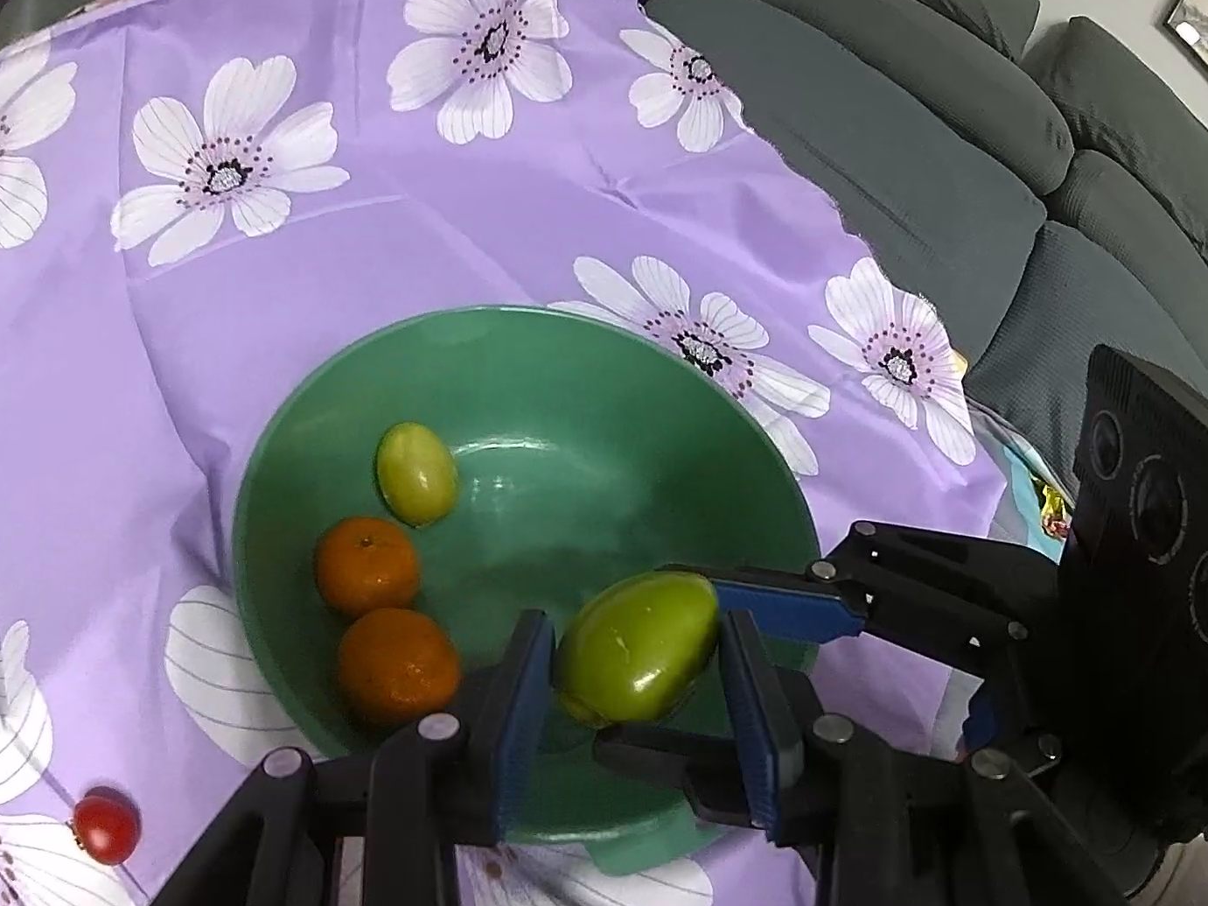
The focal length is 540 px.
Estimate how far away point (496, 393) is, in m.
0.242
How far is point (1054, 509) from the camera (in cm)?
58.8
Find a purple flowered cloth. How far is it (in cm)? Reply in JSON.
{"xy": [342, 115], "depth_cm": 37.9}
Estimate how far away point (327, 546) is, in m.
0.177
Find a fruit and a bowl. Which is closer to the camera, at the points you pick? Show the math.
Fruit: at (633, 652), depth ≈ 10.6 cm
Bowl: at (604, 462), depth ≈ 27.1 cm
Compare the depths: 10.6 < 27.1
Closer to the camera: fruit
